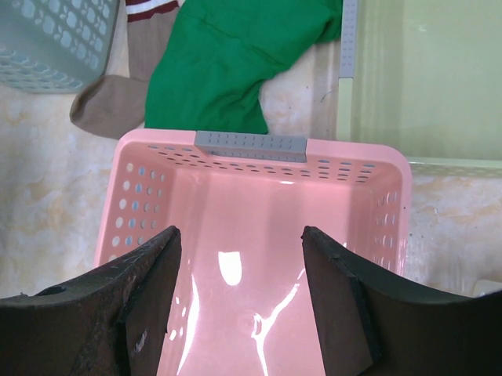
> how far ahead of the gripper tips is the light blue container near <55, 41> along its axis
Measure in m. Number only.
0.240
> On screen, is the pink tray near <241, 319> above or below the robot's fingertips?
below
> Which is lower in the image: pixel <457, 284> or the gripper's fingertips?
pixel <457, 284>
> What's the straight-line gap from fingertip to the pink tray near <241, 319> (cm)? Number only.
16.4
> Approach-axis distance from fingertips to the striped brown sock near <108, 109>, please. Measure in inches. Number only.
9.2
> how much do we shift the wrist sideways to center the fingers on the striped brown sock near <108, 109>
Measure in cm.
16.7 to the left
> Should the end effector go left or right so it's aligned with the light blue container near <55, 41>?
left
